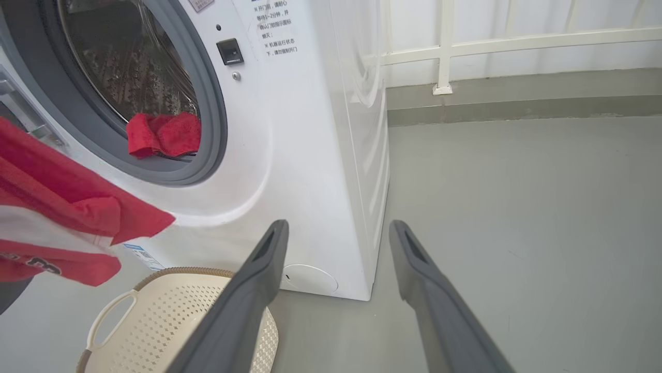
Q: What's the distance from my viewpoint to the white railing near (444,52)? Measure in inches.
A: 33.6in
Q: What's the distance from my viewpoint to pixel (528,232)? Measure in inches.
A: 20.3in
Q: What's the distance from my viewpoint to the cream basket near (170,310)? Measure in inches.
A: 19.5in
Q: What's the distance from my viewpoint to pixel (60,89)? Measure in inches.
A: 13.7in
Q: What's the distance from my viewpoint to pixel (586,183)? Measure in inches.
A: 23.0in
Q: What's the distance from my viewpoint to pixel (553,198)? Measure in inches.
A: 22.5in
